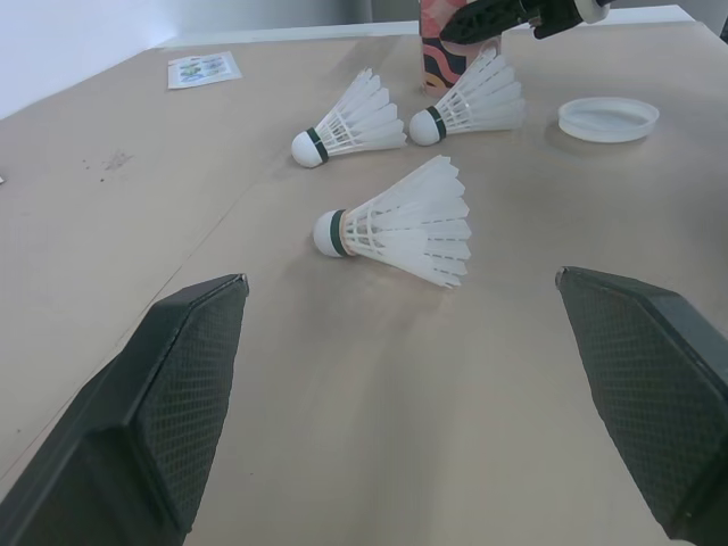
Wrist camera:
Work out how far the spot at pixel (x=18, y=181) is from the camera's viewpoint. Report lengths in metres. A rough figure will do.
0.38 m
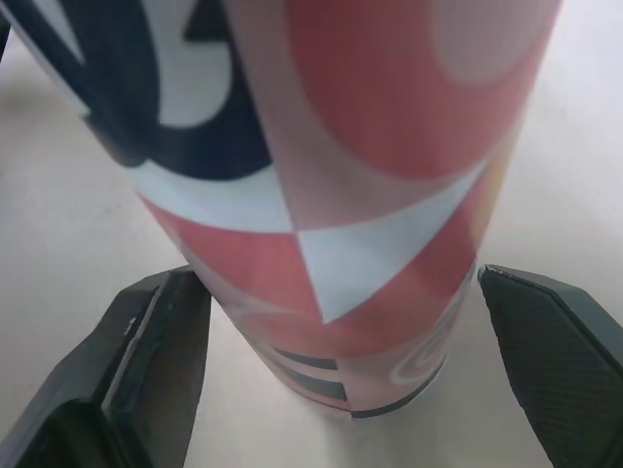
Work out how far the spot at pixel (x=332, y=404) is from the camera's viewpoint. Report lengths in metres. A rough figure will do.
0.10 m
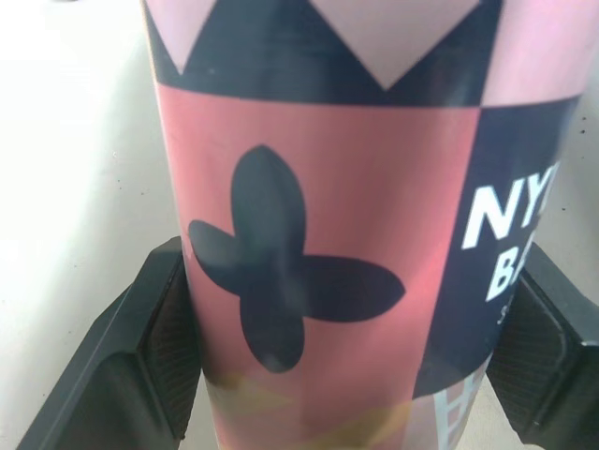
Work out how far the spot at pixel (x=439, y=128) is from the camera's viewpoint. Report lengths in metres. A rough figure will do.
0.05 m
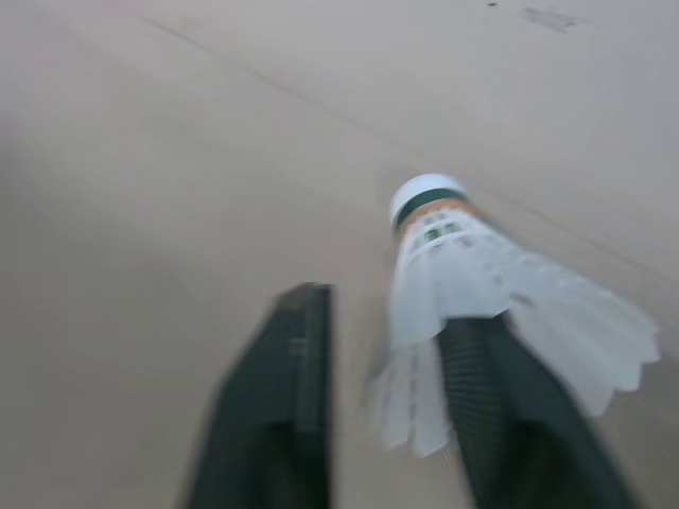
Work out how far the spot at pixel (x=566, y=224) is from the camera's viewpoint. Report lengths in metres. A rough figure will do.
0.13 m
